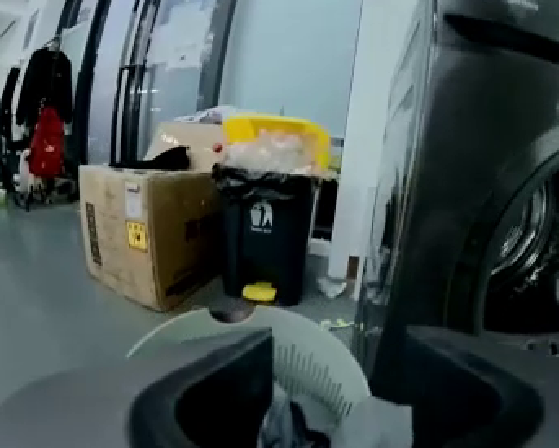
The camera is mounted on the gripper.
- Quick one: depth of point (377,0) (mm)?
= 824
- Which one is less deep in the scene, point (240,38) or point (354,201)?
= point (354,201)
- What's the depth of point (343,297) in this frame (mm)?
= 1042
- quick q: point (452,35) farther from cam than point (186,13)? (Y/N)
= N
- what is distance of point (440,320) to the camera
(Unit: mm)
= 242
